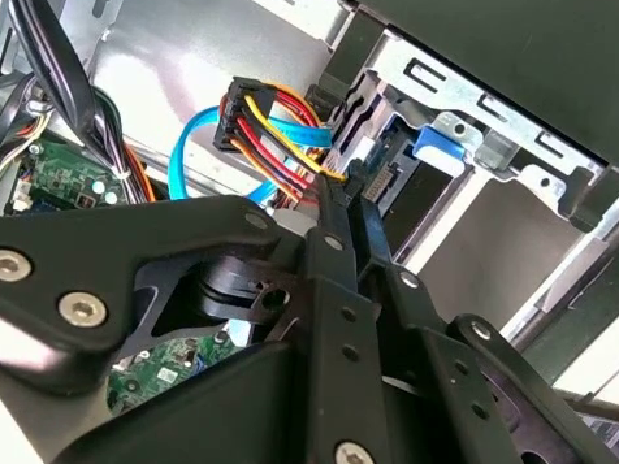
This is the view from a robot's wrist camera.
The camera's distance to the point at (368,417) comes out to 7 cm.
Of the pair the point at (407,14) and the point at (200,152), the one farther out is the point at (200,152).
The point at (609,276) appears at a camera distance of 17 cm.
